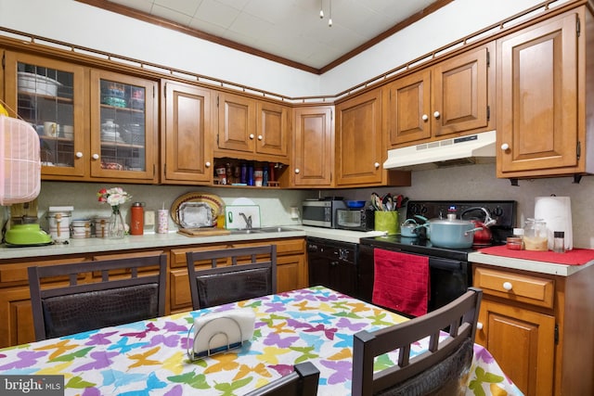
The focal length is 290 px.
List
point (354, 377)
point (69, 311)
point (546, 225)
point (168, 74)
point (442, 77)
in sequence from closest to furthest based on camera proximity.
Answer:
point (354, 377) < point (69, 311) < point (546, 225) < point (442, 77) < point (168, 74)

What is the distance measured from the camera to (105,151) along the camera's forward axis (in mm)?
2258

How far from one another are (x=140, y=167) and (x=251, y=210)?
3.82 ft

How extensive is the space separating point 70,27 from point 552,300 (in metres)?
3.55

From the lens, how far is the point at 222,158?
2895 millimetres

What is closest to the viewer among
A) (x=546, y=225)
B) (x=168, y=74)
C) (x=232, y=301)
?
(x=232, y=301)

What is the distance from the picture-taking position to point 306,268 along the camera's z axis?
2836 mm

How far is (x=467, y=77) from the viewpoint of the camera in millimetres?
1966

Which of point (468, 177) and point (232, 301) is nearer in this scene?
point (232, 301)

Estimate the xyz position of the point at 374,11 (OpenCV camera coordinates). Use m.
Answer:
(0.66, -1.60, 2.52)

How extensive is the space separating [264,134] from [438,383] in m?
2.63

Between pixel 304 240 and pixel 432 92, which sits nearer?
pixel 432 92

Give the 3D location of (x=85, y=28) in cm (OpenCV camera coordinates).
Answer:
(-167, -135, 234)

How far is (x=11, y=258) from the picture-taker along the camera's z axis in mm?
1699

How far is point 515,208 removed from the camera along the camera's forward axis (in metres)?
1.97

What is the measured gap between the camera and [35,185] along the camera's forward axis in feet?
3.90

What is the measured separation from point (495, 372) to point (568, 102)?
1.49m

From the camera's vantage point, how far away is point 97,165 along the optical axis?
7.20 feet

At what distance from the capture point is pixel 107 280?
1115 millimetres

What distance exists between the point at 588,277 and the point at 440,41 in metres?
1.96

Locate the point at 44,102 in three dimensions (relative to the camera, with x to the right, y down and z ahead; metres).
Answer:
(-1.75, -0.66, 2.04)

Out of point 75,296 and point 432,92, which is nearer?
point 75,296

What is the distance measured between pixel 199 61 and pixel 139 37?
0.52 m
